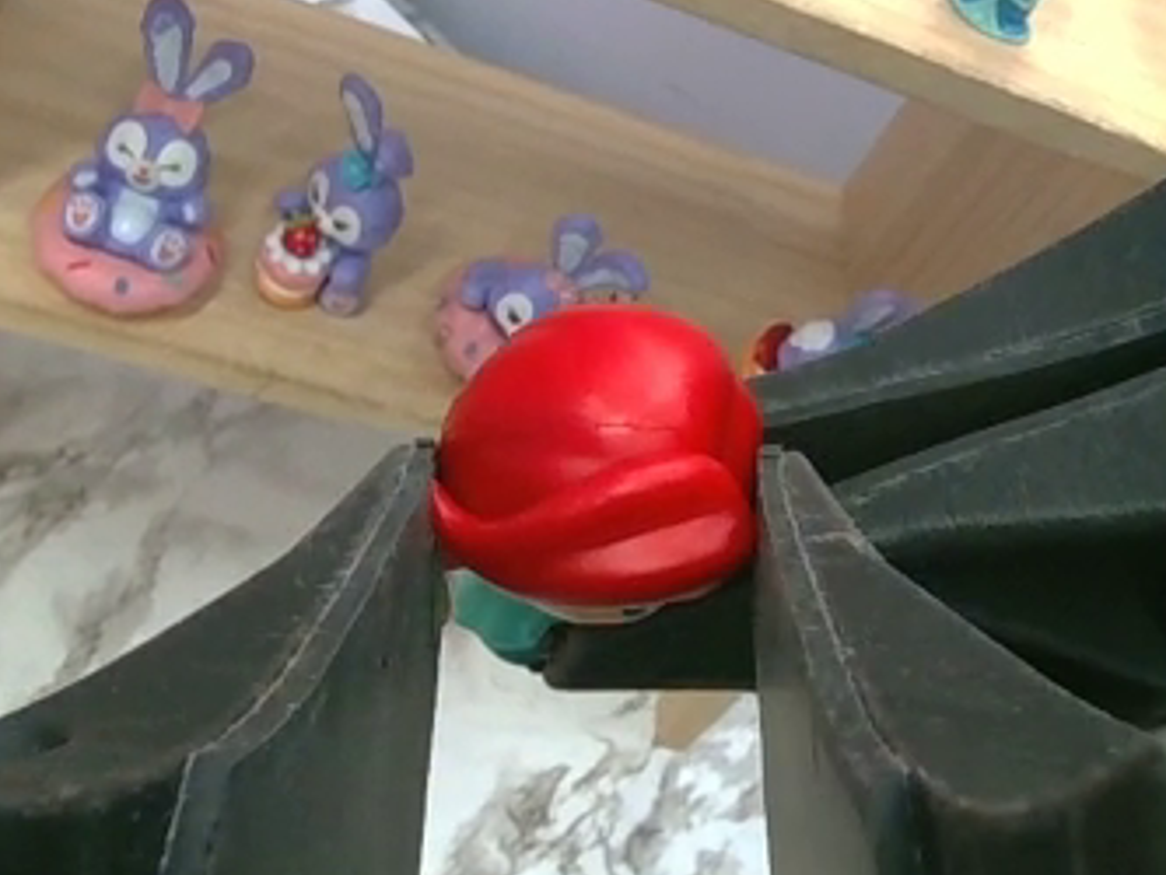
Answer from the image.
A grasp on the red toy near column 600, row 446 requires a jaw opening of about 32 mm.
